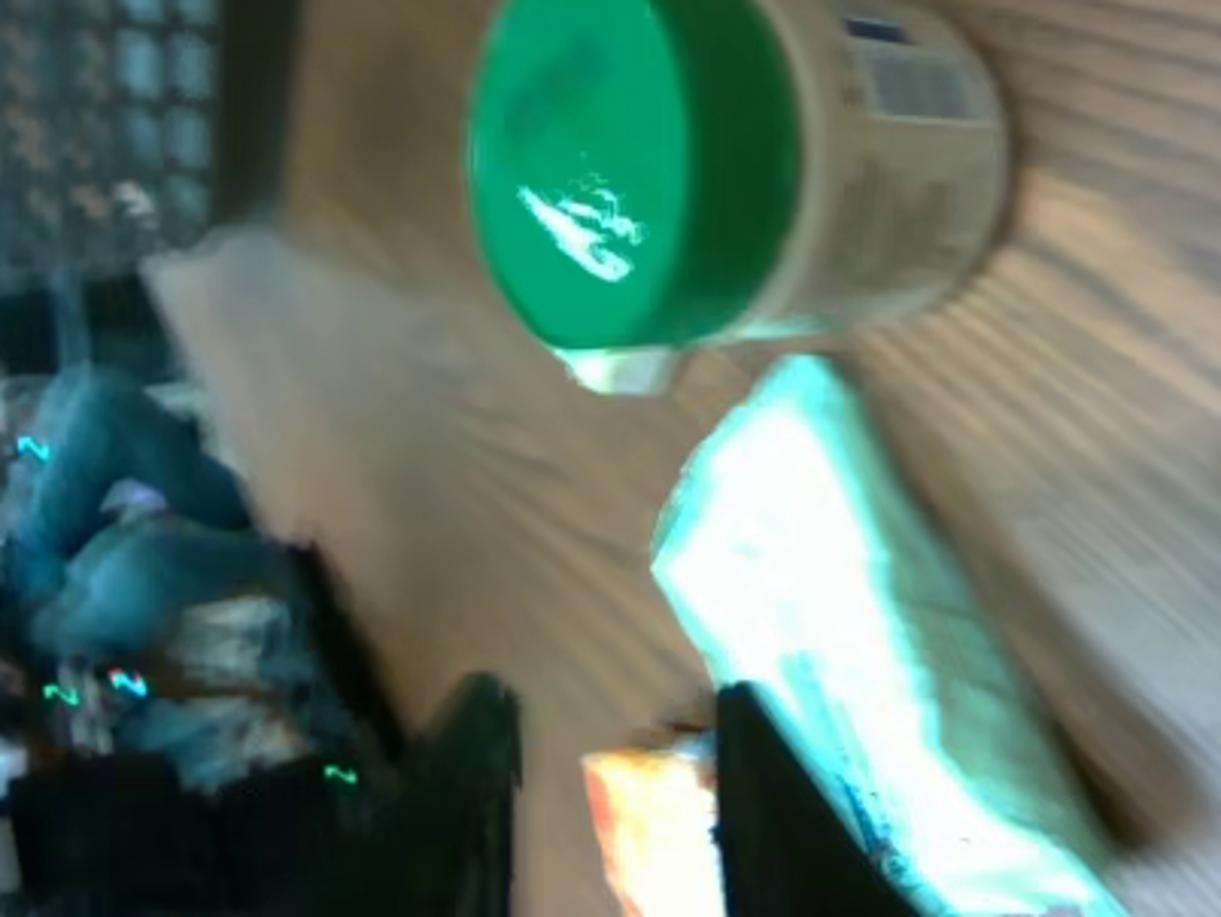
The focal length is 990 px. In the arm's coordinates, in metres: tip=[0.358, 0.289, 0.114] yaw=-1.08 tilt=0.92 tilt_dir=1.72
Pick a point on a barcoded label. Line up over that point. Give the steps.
Barcoded label: at (915, 86)
Going straight down, the gripper lands at: (1188, 501)
Offset right in the picture ≈ -0.037 m
Offset up in the picture ≈ 0.071 m
Picture right, in the arm's axes = (cos(yaw), sin(yaw)) = (cos(-1.08), sin(-1.08)) = (0.471, -0.882)
Picture up, in the arm's axes = (-sin(yaw), cos(yaw)) = (0.882, 0.471)
Move = offset right × picture right + offset up × picture up = -0.037 × (0.471, -0.882) + 0.071 × (0.882, 0.471) = (0.045, 0.066) m
Target = tip + move = (0.358, 0.289) + (0.045, 0.066) = (0.403, 0.355) m
Length of the move = √(0.045² + 0.066²) = 0.080 m
Lined up already (within 0.02 m)? 0.080 ≥ 0.02, so no
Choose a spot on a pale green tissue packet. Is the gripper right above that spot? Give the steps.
Pale green tissue packet: at (809, 569)
Going straight down, the gripper lands at: (1188, 501)
Offset right in the picture ≈ -0.068 m
Offset up in the picture ≈ -0.027 m
Picture right, in the arm's axes = (cos(yaw), sin(yaw)) = (cos(-1.08), sin(-1.08)) = (0.471, -0.882)
Picture up, in the arm's axes = (-sin(yaw), cos(yaw)) = (0.882, 0.471)
Move = offset right × picture right + offset up × picture up = -0.068 × (0.471, -0.882) + (-0.027) × (0.882, 0.471) = (-0.056, 0.047) m
Target = tip + move = (0.358, 0.289) + (-0.056, 0.047) = (0.302, 0.336) m
Length of the move = √((-0.056)² + 0.047²) = 0.073 m
Lined up (within 0.02 m)? 0.073 ≥ 0.02, so no
